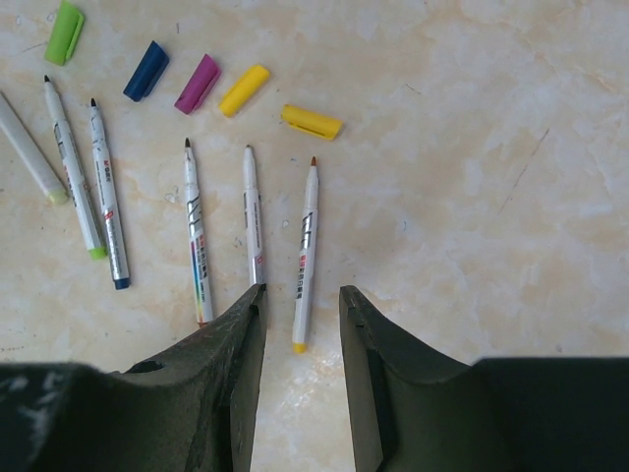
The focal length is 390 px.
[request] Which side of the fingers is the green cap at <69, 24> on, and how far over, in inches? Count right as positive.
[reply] -6
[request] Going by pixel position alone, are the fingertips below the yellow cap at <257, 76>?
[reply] yes
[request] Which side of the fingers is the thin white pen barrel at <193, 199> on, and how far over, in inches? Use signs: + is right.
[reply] -3
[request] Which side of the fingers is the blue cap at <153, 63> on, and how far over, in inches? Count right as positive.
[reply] -4
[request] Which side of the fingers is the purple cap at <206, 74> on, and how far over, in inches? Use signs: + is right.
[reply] -3
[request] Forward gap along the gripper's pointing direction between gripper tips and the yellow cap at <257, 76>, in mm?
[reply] 171
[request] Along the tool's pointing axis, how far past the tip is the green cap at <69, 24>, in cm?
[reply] 20
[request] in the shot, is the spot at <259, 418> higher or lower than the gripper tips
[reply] lower
